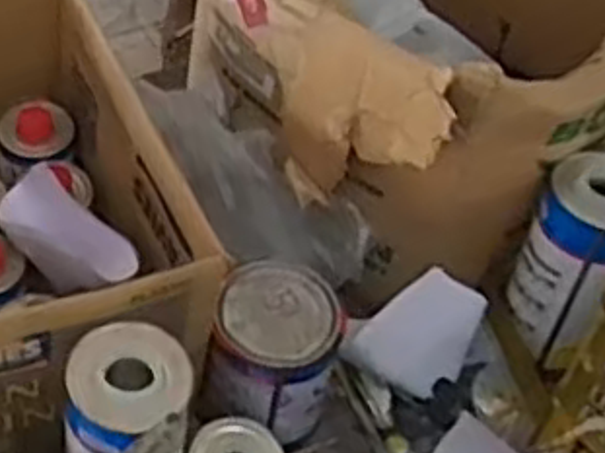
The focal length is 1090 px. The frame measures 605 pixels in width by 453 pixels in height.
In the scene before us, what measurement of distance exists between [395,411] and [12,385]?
34.2cm

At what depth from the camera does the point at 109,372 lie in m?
0.719

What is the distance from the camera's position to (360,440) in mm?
939

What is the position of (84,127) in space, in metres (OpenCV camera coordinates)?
(-0.206, -0.094, 1.018)

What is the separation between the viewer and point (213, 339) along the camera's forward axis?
2.771ft

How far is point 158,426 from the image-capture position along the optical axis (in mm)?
675

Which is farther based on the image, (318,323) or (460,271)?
(460,271)

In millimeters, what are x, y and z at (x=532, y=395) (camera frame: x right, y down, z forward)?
(183, 136, 950)

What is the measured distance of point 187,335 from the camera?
810 millimetres

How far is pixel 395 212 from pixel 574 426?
21.4 centimetres

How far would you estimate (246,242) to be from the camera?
97.5cm

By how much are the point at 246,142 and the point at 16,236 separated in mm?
213

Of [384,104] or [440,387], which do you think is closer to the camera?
[384,104]

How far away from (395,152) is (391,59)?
0.076 m

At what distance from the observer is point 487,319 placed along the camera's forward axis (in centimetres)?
98.8

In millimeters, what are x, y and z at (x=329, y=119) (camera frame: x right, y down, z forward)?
(20, -85, 878)

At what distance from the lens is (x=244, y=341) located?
0.839 m

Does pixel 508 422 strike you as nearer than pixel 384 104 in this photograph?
No

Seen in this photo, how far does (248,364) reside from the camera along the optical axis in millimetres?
841

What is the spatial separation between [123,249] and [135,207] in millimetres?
57

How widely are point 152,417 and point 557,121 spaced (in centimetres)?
40.0
